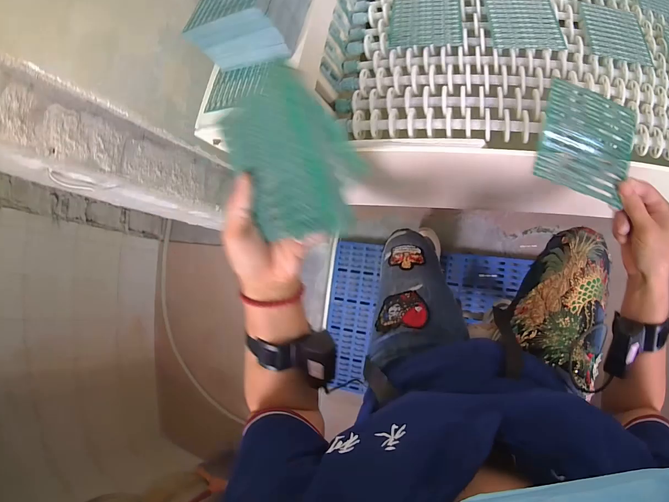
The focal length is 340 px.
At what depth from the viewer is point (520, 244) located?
1.114m

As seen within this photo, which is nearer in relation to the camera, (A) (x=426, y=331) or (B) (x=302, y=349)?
(B) (x=302, y=349)

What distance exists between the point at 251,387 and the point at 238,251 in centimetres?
17.8

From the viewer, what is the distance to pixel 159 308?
1970 millimetres

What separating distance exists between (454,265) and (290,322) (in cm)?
100.3

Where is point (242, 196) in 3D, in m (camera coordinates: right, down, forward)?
(-0.076, -0.044, 0.271)

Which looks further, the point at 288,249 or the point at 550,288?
the point at 550,288

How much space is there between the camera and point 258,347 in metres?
0.354

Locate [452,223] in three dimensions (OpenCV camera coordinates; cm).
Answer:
(45.4, -10.8, 125.4)

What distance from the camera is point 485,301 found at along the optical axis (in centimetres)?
113.8

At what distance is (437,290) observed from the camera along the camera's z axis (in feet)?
1.996

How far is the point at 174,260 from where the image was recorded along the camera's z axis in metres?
1.907

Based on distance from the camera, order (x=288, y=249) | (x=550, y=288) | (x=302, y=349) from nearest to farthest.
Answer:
1. (x=288, y=249)
2. (x=302, y=349)
3. (x=550, y=288)

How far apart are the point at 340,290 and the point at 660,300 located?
3.935ft

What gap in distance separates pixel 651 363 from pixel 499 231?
98.9 centimetres

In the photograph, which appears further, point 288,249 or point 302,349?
point 302,349

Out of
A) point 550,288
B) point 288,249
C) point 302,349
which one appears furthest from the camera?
point 550,288

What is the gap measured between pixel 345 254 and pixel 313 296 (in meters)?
0.241

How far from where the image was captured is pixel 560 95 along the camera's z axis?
26.0 centimetres

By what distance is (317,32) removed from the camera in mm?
376

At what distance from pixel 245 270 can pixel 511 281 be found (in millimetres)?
1065

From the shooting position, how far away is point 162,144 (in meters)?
0.624

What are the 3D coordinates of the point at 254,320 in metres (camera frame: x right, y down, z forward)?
(-0.085, 0.072, 0.343)
